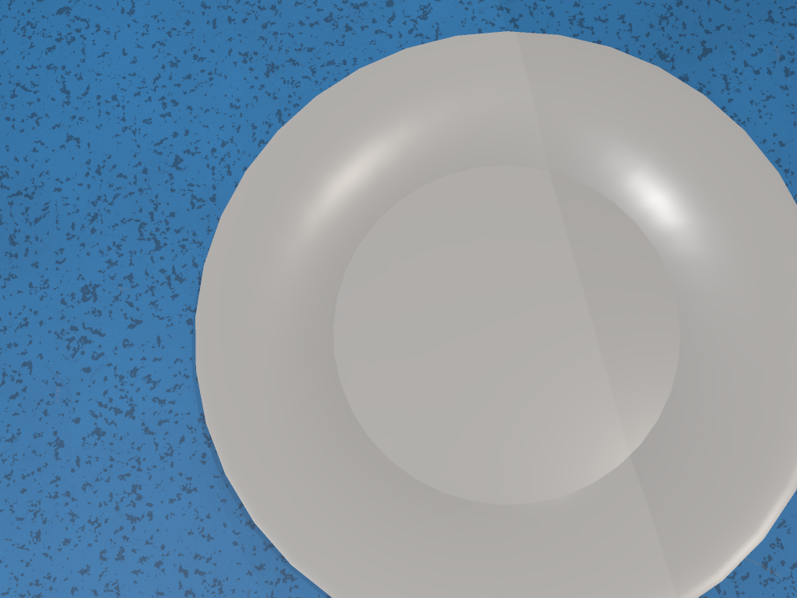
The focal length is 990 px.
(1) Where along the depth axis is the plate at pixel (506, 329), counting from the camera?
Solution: 28.5 cm
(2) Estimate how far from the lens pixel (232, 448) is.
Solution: 27.4 cm
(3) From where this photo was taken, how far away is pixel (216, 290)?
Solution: 28.4 cm
